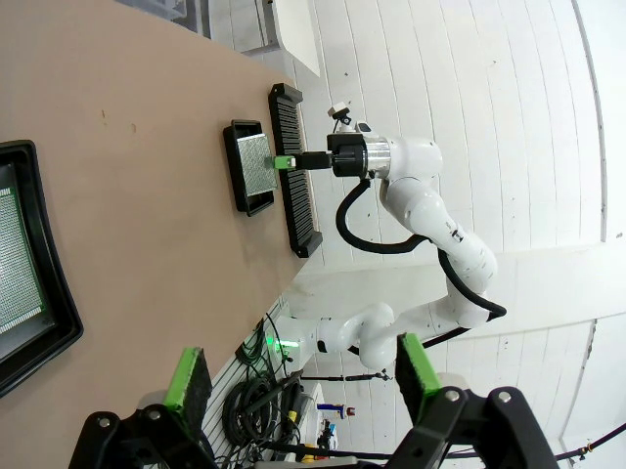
Say the depth of point <221, 171>. Report lengths in centimetres.
About 63.2cm from the camera.
How much distance lies between point <362, 150> and point <321, 315>, point to point in centimetres?
It comes to 174.2cm.
What's the camera depth reading for point <435, 168> in centimetres?
Close to 71.1cm.
From the camera's point of view, which is nearer: point <321, 315> or point <362, 150>?
Point <362, 150>, by the look of it.
Under 80cm from the camera, point <562, 117>?
no
the depth at point <491, 376> in centimetres?
216.0cm from the camera.
